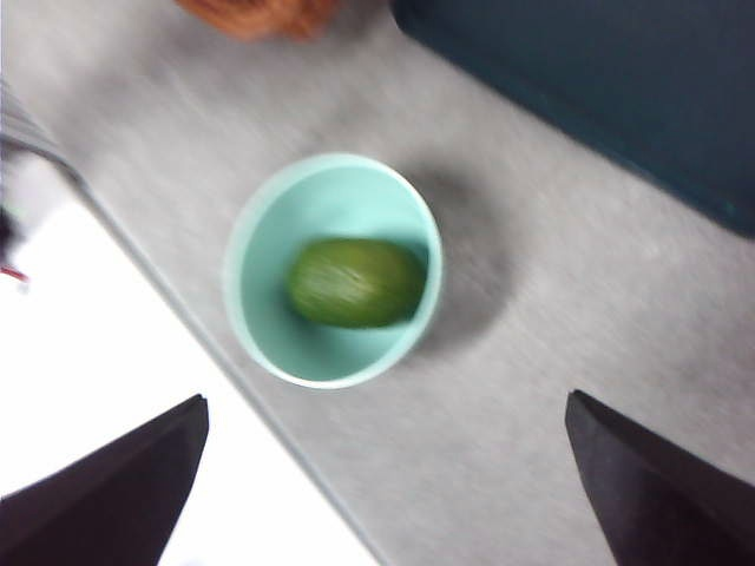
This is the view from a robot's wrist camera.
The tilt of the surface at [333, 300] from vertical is 63 deg.
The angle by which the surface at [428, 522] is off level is 0 deg.
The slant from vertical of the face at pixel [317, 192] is 16 deg.
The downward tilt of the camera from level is 64 deg.
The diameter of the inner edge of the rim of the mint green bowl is 109 millimetres.
